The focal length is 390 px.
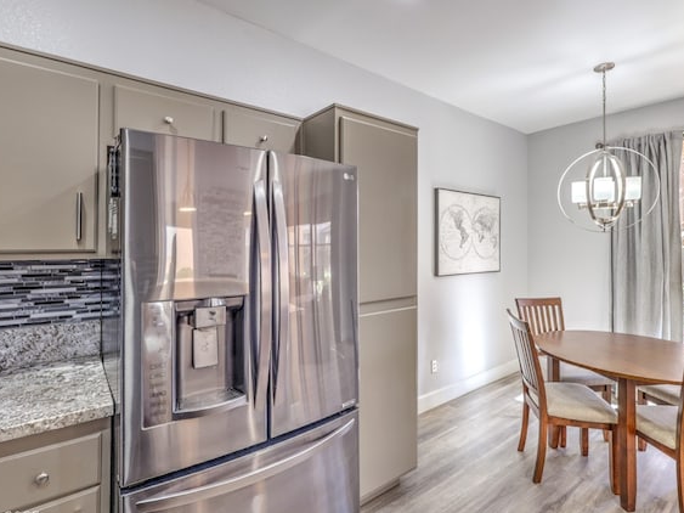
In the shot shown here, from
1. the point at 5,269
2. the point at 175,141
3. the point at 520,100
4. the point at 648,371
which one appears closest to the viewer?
the point at 175,141

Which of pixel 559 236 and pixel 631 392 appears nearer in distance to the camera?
pixel 631 392

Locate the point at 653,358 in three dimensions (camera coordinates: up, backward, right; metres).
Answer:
(-0.60, -2.27, 1.85)

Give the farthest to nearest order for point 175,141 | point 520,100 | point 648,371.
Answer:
1. point 520,100
2. point 648,371
3. point 175,141

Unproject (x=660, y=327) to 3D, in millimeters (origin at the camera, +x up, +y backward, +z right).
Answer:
(-628, -3388, 2828)

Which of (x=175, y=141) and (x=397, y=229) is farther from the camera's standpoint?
(x=397, y=229)

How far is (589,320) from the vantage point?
3950 mm

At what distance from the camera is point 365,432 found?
2066 mm

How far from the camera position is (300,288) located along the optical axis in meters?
1.61

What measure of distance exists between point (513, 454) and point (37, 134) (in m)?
3.18

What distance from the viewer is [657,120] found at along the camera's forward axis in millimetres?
3426

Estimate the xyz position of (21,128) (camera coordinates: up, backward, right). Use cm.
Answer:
(46, -142, -116)

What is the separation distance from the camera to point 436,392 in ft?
11.3

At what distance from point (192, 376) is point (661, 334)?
3895mm

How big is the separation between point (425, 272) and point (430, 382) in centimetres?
96

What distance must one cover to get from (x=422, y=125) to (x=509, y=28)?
1.10 metres

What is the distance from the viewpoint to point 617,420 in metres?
2.15

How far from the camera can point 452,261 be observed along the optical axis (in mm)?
3534

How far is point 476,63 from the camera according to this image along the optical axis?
8.99 ft

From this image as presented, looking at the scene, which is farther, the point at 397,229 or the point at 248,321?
the point at 397,229

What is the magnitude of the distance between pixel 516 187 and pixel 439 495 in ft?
10.7

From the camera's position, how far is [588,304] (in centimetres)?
395

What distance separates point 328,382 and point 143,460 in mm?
726
